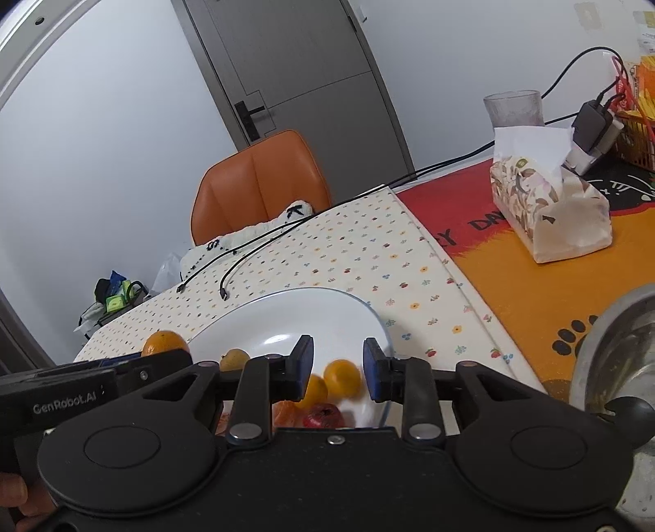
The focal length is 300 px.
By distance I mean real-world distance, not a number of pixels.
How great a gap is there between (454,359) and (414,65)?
127.3cm

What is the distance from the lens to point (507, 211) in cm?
28.4

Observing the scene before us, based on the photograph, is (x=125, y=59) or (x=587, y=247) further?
(x=125, y=59)

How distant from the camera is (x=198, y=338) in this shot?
0.851ft

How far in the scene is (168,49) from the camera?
1.163 meters

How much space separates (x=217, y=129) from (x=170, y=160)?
324 millimetres

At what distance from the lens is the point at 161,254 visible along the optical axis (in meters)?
1.704

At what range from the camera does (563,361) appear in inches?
5.76

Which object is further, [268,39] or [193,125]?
[193,125]

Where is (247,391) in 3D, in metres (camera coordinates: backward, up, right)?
(-0.072, -0.031, -0.023)

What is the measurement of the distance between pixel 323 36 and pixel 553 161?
161.4 cm

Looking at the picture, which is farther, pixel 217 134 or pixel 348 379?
pixel 217 134

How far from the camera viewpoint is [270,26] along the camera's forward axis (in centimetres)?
121.4

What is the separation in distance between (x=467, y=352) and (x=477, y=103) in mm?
932

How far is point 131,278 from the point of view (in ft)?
5.660

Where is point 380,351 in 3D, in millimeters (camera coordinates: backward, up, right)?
(-113, -31, 17)

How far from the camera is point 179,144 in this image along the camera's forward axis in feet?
4.728

